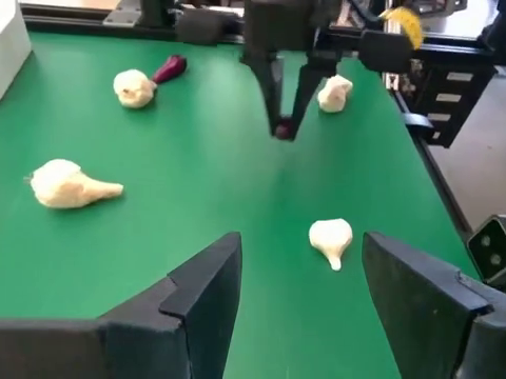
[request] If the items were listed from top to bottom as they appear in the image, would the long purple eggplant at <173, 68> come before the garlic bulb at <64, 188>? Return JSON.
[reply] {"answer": "yes"}
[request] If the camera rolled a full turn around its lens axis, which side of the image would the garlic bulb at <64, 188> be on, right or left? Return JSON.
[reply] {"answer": "left"}
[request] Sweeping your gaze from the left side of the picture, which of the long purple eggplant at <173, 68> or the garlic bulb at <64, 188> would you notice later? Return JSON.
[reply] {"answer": "the long purple eggplant"}
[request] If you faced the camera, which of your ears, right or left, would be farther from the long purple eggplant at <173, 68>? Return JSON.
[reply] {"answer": "left"}
